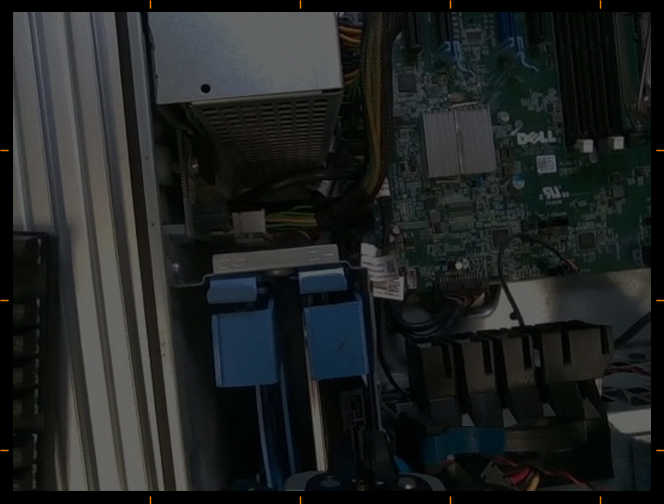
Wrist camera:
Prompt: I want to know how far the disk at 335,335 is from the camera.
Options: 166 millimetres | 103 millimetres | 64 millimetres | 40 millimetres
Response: 166 millimetres

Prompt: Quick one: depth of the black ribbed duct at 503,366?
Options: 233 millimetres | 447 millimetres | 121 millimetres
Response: 233 millimetres

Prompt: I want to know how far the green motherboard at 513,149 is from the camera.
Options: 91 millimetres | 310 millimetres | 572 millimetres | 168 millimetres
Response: 310 millimetres

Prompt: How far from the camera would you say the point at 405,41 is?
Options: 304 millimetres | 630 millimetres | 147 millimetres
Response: 304 millimetres

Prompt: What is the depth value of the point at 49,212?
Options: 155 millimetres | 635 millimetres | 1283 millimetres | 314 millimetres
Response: 314 millimetres

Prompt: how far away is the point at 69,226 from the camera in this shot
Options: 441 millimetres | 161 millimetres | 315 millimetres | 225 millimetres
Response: 315 millimetres

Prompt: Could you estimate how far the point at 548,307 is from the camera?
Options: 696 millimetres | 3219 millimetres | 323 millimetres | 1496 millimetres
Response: 323 millimetres

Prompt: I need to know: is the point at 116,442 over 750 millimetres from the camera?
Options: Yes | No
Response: No

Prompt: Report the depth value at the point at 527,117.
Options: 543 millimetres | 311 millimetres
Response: 311 millimetres

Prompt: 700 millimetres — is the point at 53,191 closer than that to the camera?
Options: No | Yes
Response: Yes

